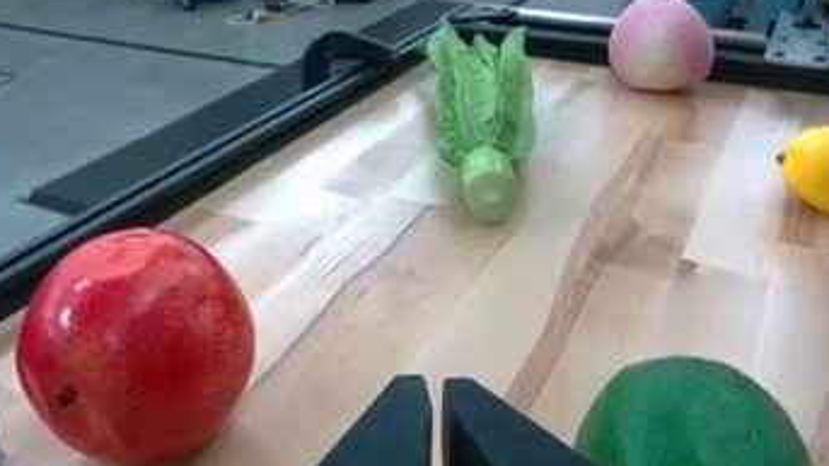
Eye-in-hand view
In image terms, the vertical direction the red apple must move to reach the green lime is down.
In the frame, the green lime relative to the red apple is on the right.
